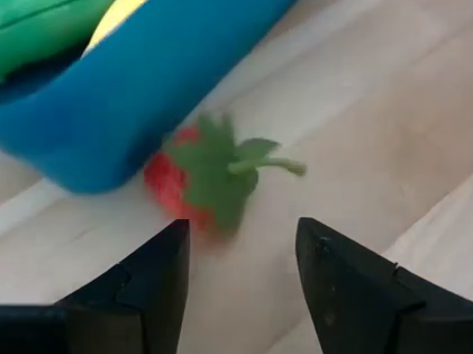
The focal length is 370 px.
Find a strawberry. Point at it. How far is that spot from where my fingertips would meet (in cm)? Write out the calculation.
Where the fingertips would meet: pixel (234, 236), depth ≈ 11.0 cm
Strawberry: pixel (201, 174), depth ≈ 11.9 cm
Ahead = object depth − fingertip depth = 11.9 − 11.0 = 0.9 cm
Right of the fingertips ≈ -1.0 cm
Down from the fingertips ≈ -1.9 cm
Distance = √(ahead² + right² + down²) = √(0.9² + (-1.0)² + (-1.9)²) = 2.3 cm
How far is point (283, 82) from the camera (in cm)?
15.2
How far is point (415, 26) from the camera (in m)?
0.164
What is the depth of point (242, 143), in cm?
14.0
